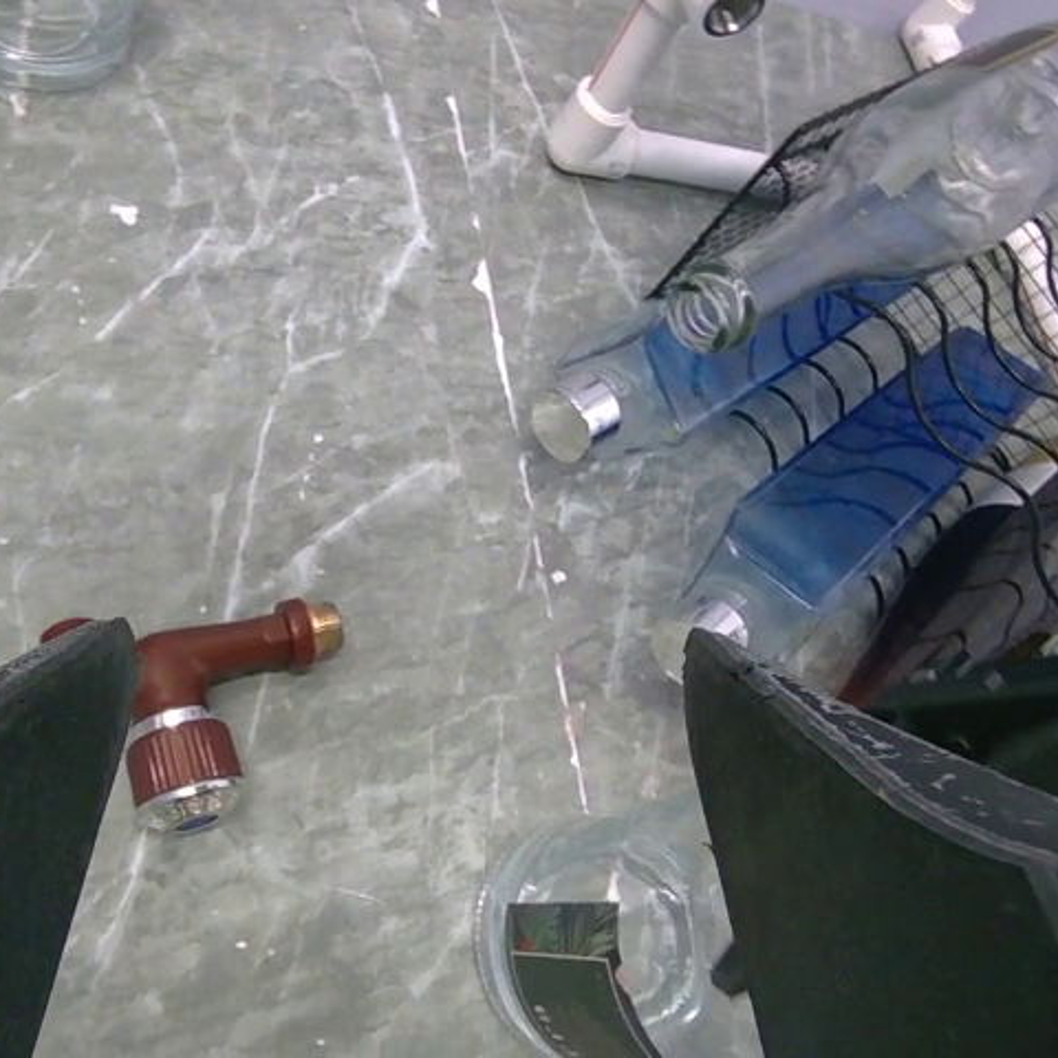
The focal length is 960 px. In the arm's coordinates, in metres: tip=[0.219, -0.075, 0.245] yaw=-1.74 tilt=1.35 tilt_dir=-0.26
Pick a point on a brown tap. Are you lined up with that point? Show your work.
Brown tap: pixel (184, 754)
Where the gripper would land if lowered vertically: (192, 828)
Gap right in the image ≈ -0.009 m
Gap up in the image ≈ 0.022 m
Image right, in the arm's axes = (cos(yaw), sin(yaw)) = (cos(-1.74), sin(-1.74)) = (-0.168, -0.986)
Image up, in the arm's axes = (-sin(yaw), cos(yaw)) = (0.986, -0.168)
Move = gap right × image right + gap up × image up = -0.009 × (-0.168, -0.986) + 0.022 × (0.986, -0.168) = (0.023, 0.005) m
Target = tip + move = (0.219, -0.075) + (0.023, 0.005) = (0.242, -0.070) m
Length of the move = √(0.023² + 0.005²) = 0.024 m
Lined up (within 0.02 m)? 0.024 ≥ 0.02, so no
